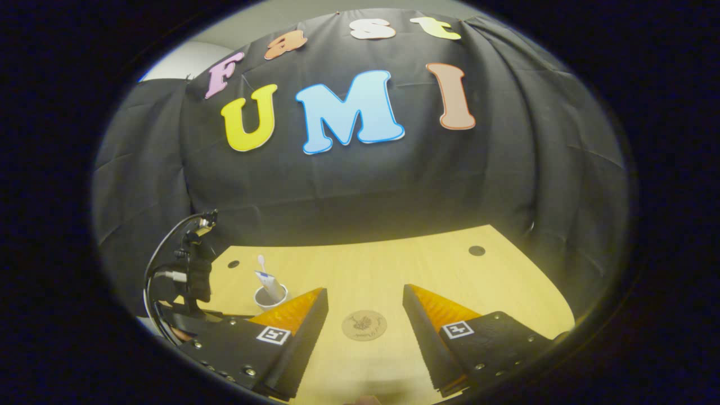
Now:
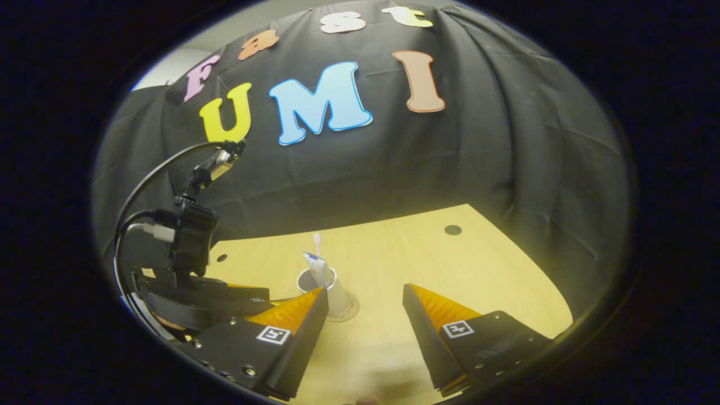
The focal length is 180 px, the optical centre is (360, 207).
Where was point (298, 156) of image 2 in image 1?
[322, 167]
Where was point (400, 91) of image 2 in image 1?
[433, 106]
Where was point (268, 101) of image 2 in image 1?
[294, 105]
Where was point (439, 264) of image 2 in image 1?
[464, 286]
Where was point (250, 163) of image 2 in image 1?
[270, 170]
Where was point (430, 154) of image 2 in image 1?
[458, 173]
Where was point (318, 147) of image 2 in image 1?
[345, 159]
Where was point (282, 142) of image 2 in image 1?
[307, 150]
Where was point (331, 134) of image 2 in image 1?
[359, 146]
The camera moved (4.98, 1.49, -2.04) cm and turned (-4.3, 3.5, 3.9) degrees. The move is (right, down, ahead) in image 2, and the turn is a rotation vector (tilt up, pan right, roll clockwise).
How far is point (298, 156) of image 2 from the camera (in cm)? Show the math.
Same point in image 1: (322, 167)
Lens distortion: too large to triangulate
Estimated depth: about 62.1 cm
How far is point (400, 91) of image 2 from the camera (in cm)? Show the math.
Same point in image 1: (433, 106)
Lens distortion: too large to triangulate
Estimated depth: about 49.7 cm
